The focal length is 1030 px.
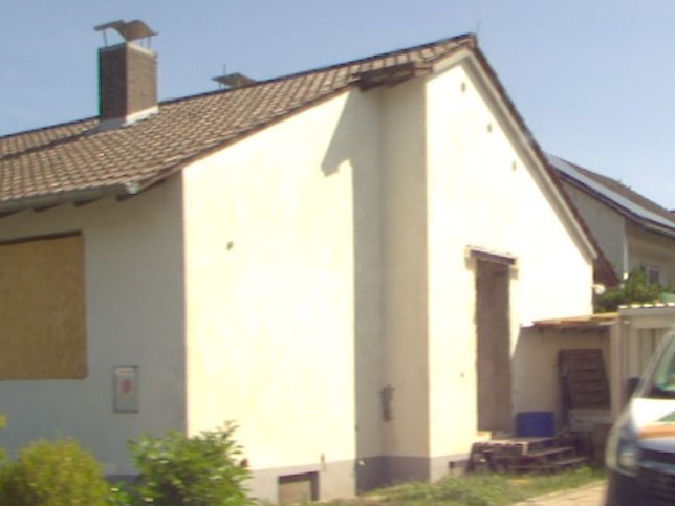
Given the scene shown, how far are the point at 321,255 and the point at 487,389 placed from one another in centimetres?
432

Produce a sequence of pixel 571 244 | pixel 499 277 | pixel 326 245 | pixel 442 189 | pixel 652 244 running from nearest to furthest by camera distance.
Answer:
pixel 326 245, pixel 442 189, pixel 499 277, pixel 571 244, pixel 652 244

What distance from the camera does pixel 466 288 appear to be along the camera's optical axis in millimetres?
14557

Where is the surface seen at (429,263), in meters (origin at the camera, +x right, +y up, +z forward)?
(1.24, -0.14, 13.86)

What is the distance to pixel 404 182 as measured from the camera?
14.2 metres

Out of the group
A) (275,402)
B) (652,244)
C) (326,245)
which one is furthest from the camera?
(652,244)

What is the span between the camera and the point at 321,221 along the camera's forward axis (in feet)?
43.2

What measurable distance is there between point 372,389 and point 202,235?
3.60 metres

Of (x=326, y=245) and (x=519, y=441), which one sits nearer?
(x=326, y=245)

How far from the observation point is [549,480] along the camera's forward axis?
40.7ft

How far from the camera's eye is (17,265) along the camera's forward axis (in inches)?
506

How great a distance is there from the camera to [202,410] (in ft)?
36.6

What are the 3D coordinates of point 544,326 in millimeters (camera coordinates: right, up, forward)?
(3266, -1094, 15956)

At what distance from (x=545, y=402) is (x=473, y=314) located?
108 inches

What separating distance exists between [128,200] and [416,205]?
4.42 meters

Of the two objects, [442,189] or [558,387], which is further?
[558,387]

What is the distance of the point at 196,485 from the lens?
7355 millimetres

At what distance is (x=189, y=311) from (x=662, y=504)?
20.8 ft

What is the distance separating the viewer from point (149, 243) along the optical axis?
11610 millimetres

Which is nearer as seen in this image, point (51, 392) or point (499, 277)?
point (51, 392)

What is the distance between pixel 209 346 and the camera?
1135 centimetres

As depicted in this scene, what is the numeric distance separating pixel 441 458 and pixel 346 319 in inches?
89.1

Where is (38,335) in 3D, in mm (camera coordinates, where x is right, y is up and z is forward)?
(-3522, -971, 12541)
